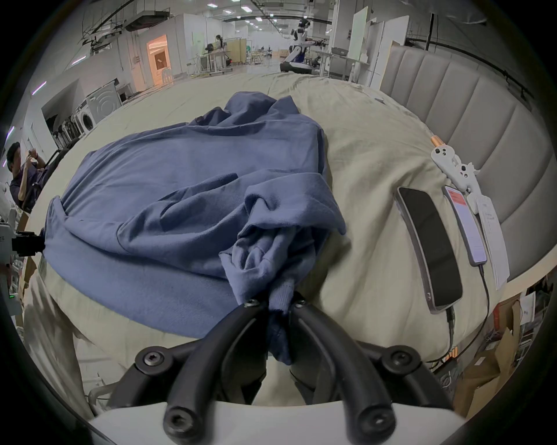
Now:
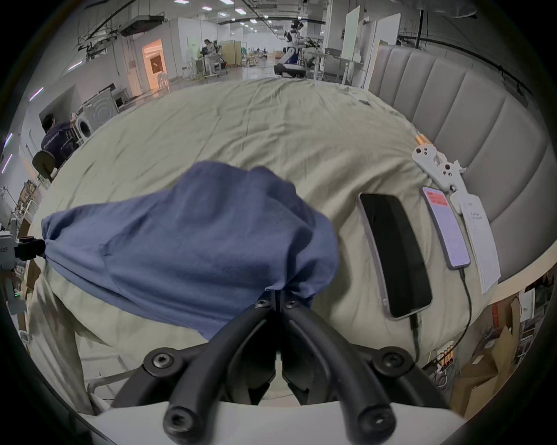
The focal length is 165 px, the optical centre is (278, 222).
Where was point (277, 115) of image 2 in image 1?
[301, 106]
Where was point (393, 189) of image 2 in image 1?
[422, 186]
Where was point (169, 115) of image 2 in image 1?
[181, 103]
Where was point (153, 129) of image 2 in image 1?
[165, 115]
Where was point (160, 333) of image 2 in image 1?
hidden
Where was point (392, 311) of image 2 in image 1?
[435, 304]
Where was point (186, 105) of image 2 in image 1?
[199, 94]
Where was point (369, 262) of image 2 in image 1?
[414, 256]
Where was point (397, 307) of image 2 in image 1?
[439, 300]
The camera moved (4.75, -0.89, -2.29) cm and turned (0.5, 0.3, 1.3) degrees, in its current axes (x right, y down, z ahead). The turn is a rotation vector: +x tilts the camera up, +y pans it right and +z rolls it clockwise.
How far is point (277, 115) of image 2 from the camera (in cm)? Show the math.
In image 1: (301, 106)
Lens distortion: too large to triangulate
Depth ~ 34.3 cm
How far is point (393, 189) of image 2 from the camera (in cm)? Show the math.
In image 1: (422, 186)
Lens distortion: too large to triangulate
Depth ~ 22.3 cm
